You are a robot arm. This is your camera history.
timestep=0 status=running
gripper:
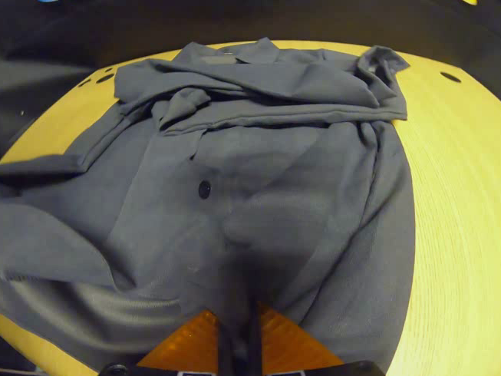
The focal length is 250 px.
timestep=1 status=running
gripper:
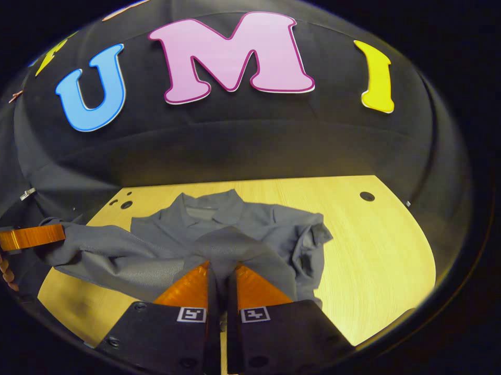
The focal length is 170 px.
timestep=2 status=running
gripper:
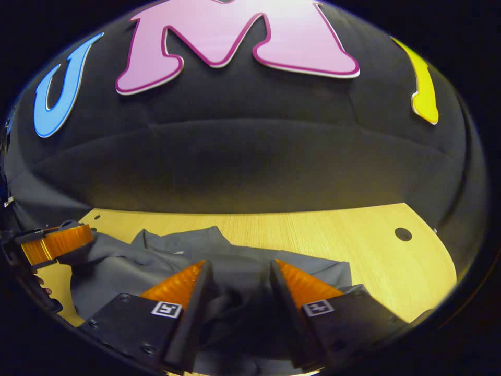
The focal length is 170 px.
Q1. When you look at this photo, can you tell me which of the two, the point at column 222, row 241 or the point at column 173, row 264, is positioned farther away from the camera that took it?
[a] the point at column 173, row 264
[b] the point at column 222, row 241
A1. [b] the point at column 222, row 241

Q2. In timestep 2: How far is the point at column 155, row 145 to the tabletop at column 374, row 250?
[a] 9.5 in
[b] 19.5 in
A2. [b] 19.5 in

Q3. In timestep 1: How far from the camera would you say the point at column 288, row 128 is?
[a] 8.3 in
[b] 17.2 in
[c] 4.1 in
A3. [b] 17.2 in

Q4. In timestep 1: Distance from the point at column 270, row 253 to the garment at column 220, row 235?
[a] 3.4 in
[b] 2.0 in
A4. [b] 2.0 in

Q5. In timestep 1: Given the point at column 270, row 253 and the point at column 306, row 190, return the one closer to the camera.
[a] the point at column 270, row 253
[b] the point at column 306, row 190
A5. [a] the point at column 270, row 253

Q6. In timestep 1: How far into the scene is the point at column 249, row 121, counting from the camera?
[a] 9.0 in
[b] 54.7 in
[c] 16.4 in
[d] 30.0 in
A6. [c] 16.4 in

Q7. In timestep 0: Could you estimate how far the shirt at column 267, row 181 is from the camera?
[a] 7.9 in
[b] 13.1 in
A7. [a] 7.9 in

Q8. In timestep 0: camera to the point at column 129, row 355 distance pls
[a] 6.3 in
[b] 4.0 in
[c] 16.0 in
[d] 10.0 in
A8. [b] 4.0 in

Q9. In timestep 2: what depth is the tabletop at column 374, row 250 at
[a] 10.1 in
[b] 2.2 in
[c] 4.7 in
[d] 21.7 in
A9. [a] 10.1 in

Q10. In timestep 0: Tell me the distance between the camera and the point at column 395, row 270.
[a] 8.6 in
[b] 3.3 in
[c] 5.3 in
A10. [c] 5.3 in

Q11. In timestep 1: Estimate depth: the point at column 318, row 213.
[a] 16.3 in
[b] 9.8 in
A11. [a] 16.3 in

